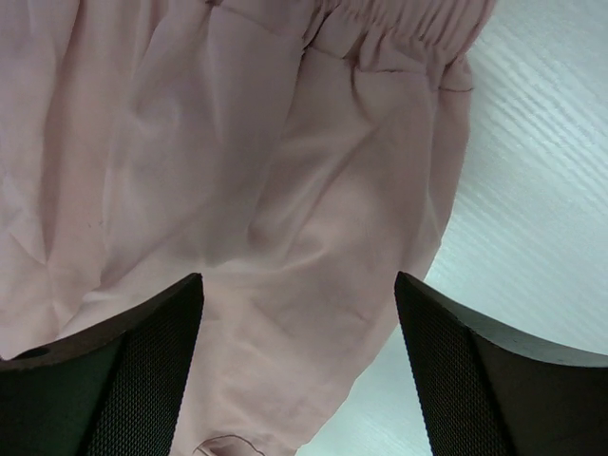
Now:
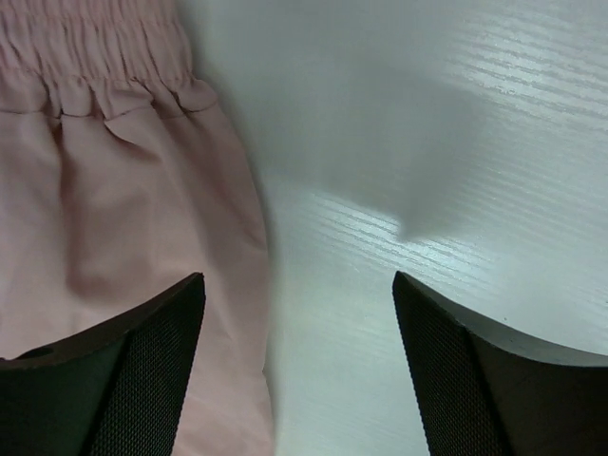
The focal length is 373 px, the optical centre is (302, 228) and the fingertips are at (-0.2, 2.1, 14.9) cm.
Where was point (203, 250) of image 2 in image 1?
[367, 225]
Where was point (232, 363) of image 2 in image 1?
[349, 340]
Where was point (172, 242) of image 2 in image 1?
[339, 209]
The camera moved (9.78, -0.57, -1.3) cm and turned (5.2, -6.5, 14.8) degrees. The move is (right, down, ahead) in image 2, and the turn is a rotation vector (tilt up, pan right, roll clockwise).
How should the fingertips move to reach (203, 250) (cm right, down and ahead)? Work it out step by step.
Match in image 1: (367, 225)
Lens distortion: small
Without the rotation = (367, 225) rotated by (-5.2, 6.5, -14.8) degrees = (413, 236)
Shift in x = 413 - 203 = 210 px
Pixels from centre = 413 - 302 = 111 px
Depth = (focal length * move right - pixels from centre * move ahead) / shift = (373 * 9.78 - 111 * (-1.3)) / 210 = (3647.94 - (-144.3)) / 210 = 3792.24 / 210 = 18.1 cm
Right of the camera = (x - centre x) * depth / focal length = (203 - 302) * 18.1 / 373 = -4.8 cm
Down from the camera = (y - centre y) * depth / focal length = (250 - 228) * 18.1 / 373 = 1.1 cm
From the fingertips = (right, down, depth) - fingertips = (-4.8, 1.1, 18.1) - (-0.2, 2.1, 14.9) = (-4.6, -1.0, 3.2) cm
Would closing now pinch that exact spot? no
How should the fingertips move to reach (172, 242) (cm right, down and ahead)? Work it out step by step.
Match in image 1: (339, 209)
Lens distortion: small
Without the rotation = (339, 209) rotated by (-5.2, 6.5, -14.8) degrees = (380, 228)
Shift in x = 380 - 172 = 208 px
Pixels from centre = 380 - 302 = 78 px
Depth = (focal length * move right - pixels from centre * move ahead) / shift = (373 * 9.78 - 78 * (-1.3)) / 208 = (3647.94 - (-101.4)) / 208 = 3749.34 / 208 = 18.0 cm
Right of the camera = (x - centre x) * depth / focal length = (172 - 302) * 18.0 / 373 = -6.3 cm
Down from the camera = (y - centre y) * depth / focal length = (242 - 228) * 18.0 / 373 = 0.7 cm
From the fingertips = (right, down, depth) - fingertips = (-6.3, 0.7, 18.0) - (-0.2, 2.1, 14.9) = (-6.1, -1.4, 3.1) cm
Would closing now pinch that exact spot? no
